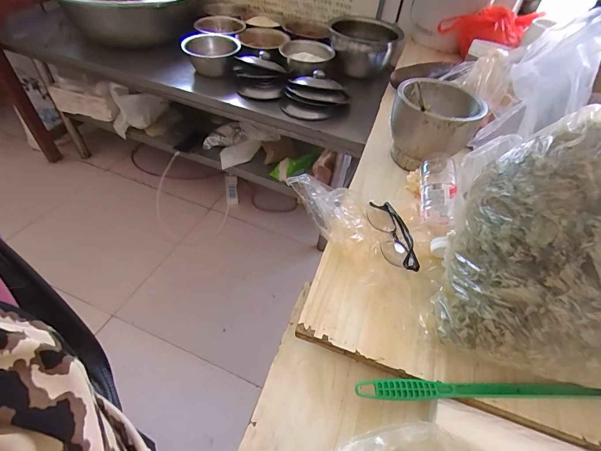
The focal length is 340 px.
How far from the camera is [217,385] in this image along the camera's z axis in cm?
104.9

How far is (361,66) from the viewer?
1199 millimetres

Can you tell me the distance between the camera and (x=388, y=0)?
1396mm

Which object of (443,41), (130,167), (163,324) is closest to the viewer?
(443,41)

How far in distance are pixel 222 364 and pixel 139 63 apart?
3.358 feet

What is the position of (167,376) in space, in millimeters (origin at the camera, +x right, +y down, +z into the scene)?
(-415, 469, 1056)

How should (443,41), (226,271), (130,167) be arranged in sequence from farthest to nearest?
1. (130,167)
2. (226,271)
3. (443,41)

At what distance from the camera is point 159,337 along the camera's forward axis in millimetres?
1143

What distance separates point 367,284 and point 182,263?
1.046 m

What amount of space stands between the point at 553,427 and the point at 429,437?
14.9 centimetres

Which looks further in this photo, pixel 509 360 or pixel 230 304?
pixel 230 304

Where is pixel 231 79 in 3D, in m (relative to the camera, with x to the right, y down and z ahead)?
(-0.224, -0.474, 1.103)

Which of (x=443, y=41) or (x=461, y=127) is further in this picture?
(x=443, y=41)

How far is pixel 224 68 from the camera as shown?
1084 mm

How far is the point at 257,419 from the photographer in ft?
1.185

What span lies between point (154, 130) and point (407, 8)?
3.633 ft

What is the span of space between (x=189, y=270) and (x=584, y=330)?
1.244 metres

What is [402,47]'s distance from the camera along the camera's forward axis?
1113 mm

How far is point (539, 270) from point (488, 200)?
0.090m

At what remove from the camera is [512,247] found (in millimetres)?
322

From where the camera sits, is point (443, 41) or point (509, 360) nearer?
point (509, 360)

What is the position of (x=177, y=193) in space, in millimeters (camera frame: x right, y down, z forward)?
(-578, -150, 1596)

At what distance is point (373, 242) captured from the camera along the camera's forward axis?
1.573ft
